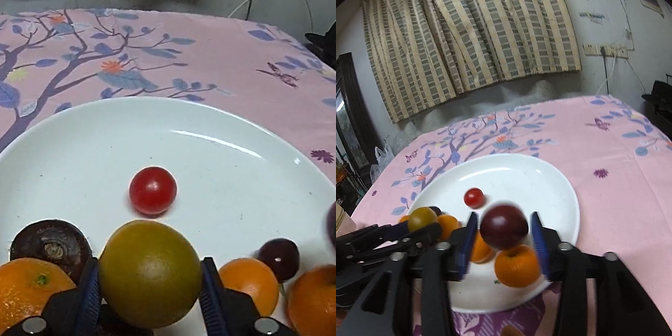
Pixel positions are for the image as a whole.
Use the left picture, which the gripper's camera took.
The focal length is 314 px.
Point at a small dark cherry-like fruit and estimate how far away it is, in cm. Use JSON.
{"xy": [278, 257], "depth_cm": 17.1}
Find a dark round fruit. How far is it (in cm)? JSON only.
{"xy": [51, 244], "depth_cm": 15.1}
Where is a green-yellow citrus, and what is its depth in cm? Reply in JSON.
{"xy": [150, 280], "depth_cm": 10.5}
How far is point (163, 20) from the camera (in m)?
0.501
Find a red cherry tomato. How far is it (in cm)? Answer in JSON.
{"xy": [152, 191], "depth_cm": 19.2}
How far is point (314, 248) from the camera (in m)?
0.205
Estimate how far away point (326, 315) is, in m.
0.139
